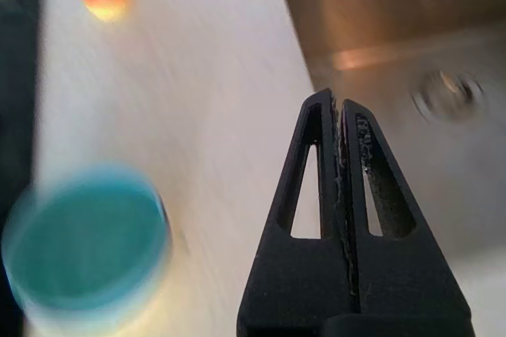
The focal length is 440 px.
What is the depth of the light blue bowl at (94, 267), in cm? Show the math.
Real size ≈ 11.0 cm
Opposite edges: (64, 183), (112, 317)
Size in the image = √((112 - 64)² + (317 - 183)²) = 142 px
Depth = focal length × real size / size in the image = 440 × 11.0 / 142 = 34.1 cm
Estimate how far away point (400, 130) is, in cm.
67.5
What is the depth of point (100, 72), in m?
0.484
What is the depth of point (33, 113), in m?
0.457
